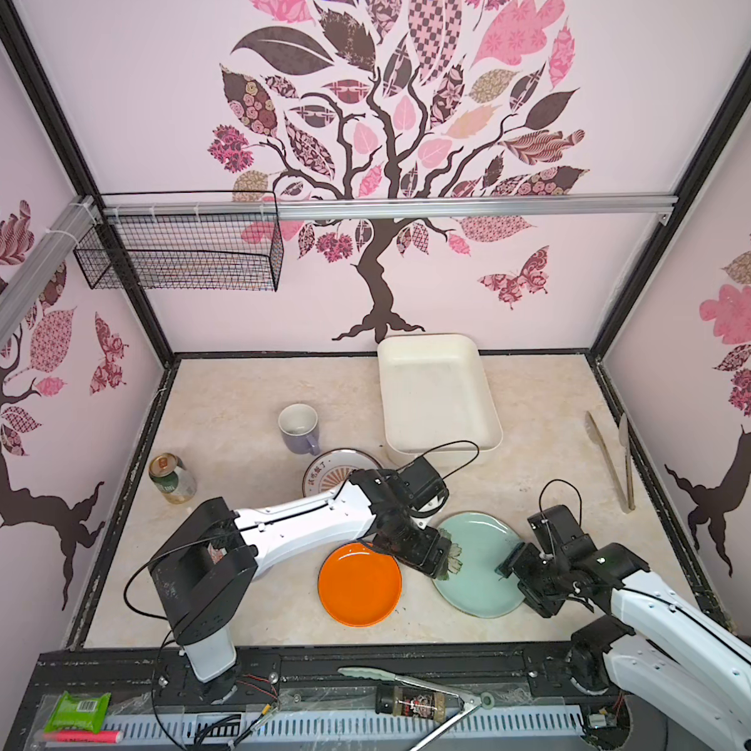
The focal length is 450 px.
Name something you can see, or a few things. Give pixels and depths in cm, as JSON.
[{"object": "green snack packet", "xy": [71, 710], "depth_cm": 70.9}]
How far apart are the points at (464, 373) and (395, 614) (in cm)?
62.4
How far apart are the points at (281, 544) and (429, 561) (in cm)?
32.1
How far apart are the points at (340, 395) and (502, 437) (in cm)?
40.6
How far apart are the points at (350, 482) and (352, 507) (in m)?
0.042
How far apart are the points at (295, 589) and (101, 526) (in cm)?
45.5
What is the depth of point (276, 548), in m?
0.478
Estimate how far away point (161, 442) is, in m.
1.053
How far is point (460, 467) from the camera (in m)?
0.786
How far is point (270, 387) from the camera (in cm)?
116.3
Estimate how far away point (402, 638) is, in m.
0.800
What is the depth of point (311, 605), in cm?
83.4
